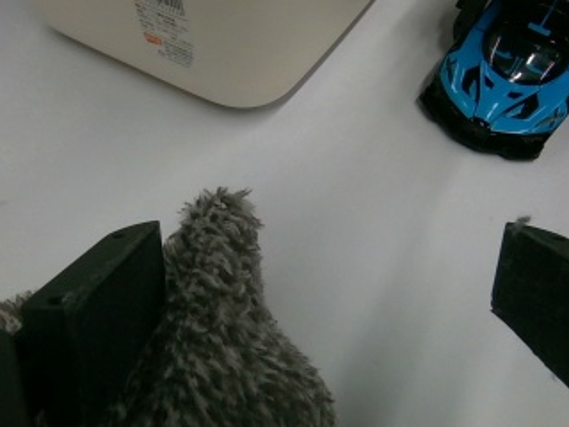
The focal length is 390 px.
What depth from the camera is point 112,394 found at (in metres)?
0.069

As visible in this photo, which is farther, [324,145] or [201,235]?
[324,145]

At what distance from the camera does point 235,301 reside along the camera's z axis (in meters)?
0.090

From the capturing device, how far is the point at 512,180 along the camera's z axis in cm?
18.9

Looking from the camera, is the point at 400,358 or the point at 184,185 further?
the point at 184,185

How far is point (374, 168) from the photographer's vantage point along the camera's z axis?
0.622 feet

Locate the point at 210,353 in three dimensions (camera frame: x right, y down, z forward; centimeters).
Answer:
(-1.5, 2.9, 8.1)

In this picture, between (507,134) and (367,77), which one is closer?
(507,134)

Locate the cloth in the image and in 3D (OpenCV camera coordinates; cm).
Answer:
(221, 338), at (-1.4, 2.7, 8.4)

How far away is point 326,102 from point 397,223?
8.2 cm

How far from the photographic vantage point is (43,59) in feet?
0.732

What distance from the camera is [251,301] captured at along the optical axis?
0.093 meters

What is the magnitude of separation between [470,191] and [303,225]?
8.4 cm

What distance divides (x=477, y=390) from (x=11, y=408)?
14.3 centimetres

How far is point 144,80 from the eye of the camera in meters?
0.217

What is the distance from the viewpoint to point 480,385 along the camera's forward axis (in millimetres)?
138

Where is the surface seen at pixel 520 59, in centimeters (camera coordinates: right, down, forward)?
(12.3, -8.0, 19.7)

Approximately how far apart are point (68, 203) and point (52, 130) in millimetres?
48
